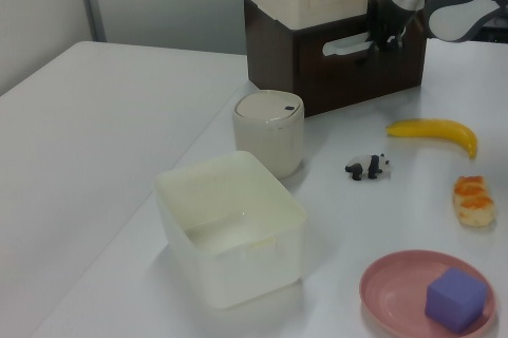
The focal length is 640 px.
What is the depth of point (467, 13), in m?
1.069
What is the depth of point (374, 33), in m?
1.385
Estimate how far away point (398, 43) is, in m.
1.312
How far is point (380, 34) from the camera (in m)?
1.337
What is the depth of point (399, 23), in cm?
128.0
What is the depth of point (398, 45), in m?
1.312
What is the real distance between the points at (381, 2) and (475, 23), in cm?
24.5
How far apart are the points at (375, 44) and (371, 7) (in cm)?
7.8
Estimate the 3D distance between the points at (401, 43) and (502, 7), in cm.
29.0
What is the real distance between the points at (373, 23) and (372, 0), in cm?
4.7
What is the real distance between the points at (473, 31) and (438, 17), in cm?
6.3
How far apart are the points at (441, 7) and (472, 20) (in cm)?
5.5
